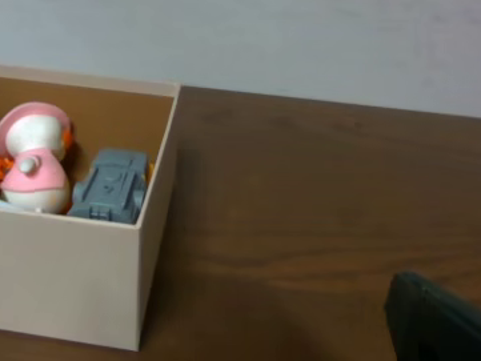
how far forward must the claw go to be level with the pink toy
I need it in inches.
10.3
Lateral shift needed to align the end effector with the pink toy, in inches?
left: 5.0
